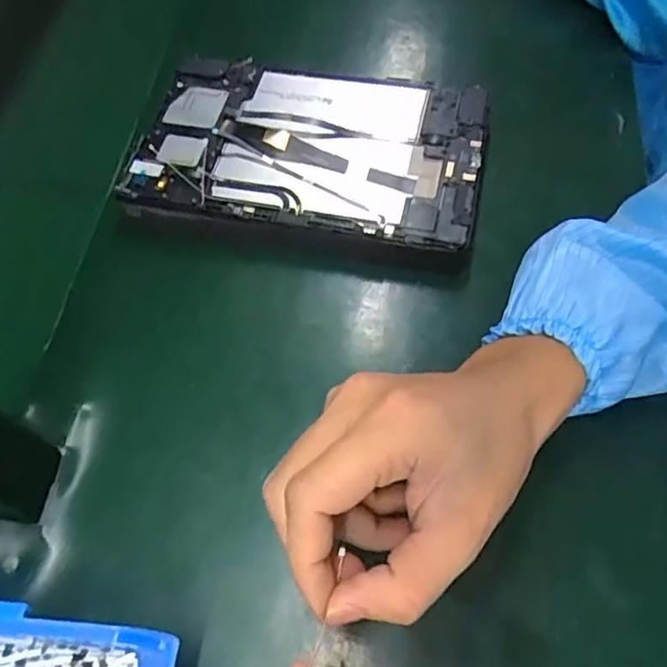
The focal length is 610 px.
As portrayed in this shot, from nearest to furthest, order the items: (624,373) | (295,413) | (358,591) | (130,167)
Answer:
(358,591) → (624,373) → (295,413) → (130,167)

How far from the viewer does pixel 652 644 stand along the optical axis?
0.954 ft

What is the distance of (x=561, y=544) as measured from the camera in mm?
310

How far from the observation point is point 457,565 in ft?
0.726

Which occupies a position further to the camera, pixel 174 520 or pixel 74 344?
pixel 74 344

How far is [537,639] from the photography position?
11.73 inches

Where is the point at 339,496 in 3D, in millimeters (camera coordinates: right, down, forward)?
(2, 57, 211)

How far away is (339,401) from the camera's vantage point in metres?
0.236

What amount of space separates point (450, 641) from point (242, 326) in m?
0.218

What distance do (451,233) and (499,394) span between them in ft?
0.510

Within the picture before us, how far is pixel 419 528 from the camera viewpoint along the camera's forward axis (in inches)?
9.08

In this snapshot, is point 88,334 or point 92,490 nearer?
point 92,490

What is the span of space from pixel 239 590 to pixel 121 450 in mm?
106

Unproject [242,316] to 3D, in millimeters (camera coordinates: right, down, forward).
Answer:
(-59, -11, 398)

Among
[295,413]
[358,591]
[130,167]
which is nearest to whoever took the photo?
[358,591]

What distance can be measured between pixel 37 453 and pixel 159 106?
0.272m

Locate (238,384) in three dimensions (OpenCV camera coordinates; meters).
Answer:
(-0.059, 0.032, 0.382)

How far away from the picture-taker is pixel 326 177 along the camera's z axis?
0.424m

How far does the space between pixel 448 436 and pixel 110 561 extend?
0.699 ft

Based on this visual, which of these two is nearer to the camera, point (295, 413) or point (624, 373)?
point (624, 373)

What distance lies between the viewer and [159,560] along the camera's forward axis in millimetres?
329

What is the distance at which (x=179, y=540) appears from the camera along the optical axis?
335 millimetres

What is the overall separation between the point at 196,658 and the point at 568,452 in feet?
0.717
